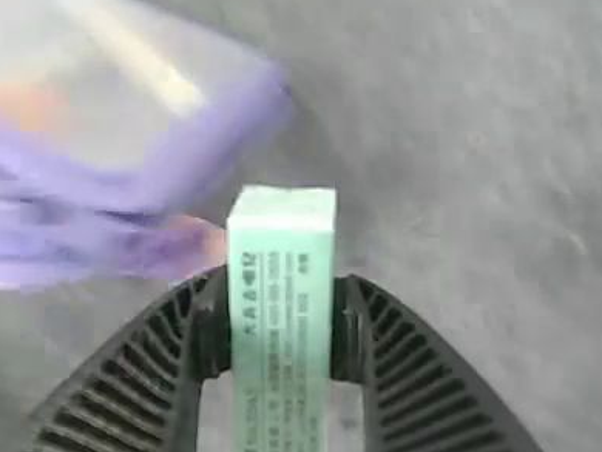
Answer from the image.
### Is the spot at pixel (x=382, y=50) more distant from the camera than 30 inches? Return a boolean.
False

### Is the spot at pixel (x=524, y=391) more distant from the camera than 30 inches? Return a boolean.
False

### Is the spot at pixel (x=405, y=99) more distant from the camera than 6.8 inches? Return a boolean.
True

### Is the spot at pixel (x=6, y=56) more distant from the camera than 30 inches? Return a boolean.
False

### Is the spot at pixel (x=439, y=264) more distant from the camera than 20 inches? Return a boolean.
False

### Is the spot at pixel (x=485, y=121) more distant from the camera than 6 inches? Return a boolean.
True

